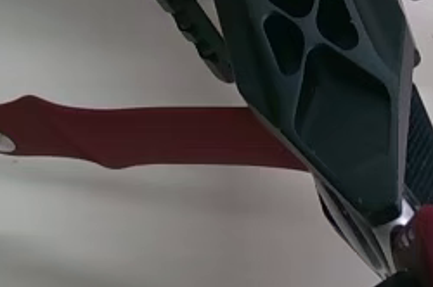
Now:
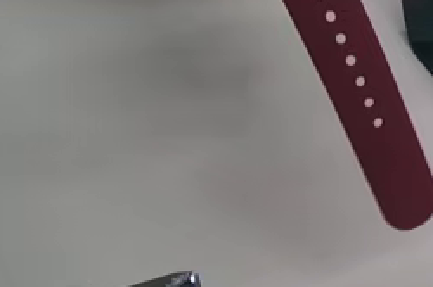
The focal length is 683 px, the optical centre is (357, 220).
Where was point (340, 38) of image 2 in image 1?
moved
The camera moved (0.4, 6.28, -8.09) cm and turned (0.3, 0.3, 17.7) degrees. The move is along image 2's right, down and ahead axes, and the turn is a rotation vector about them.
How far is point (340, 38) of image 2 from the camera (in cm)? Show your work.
Match in image 1: it moved, so can't triangulate
Estimated depth ≈ 19.0 cm
